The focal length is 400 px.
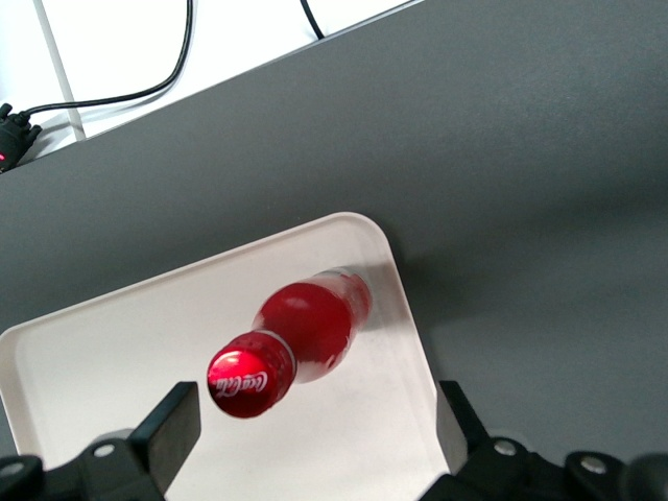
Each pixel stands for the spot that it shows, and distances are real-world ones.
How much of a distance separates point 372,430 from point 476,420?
0.738 ft

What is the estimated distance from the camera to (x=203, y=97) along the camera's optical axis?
12.90 inches

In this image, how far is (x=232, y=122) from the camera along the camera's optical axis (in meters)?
0.325

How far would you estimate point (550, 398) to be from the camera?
294mm

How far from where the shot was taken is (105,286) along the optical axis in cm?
34.8

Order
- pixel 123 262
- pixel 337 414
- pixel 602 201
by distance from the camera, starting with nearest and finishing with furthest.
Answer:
pixel 602 201
pixel 337 414
pixel 123 262

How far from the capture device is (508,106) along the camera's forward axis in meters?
0.291

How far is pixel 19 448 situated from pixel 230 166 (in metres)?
0.324

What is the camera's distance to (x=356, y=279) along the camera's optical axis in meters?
0.297

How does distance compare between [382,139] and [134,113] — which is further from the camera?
[134,113]

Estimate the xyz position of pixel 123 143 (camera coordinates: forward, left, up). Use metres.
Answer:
(0.340, 0.183, 0.092)

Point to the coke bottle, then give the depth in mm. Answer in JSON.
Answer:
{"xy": [303, 334], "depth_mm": 172}

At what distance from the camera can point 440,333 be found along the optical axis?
30.5 cm

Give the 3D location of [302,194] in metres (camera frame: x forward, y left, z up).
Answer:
(0.318, 0.029, 0.044)

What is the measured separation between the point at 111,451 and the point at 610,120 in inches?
13.33

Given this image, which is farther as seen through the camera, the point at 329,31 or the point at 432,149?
the point at 329,31

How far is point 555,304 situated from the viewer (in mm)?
291

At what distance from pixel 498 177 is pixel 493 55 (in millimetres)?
89
